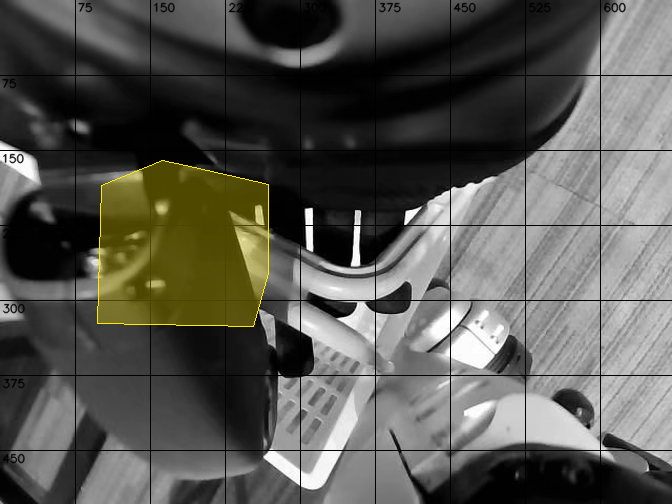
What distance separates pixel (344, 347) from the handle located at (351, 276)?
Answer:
1.1 in
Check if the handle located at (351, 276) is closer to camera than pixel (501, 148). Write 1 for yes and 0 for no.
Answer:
0
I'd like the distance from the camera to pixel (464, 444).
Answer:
4.5 in
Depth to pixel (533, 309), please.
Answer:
22.6 in
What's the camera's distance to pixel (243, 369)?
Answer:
2.8 in
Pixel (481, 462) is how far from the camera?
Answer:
4.1 in
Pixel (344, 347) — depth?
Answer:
4.2 in
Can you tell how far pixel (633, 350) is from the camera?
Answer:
21.7 in
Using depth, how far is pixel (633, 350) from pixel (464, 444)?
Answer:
25.4 in
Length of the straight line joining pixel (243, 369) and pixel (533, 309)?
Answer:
24.7 in
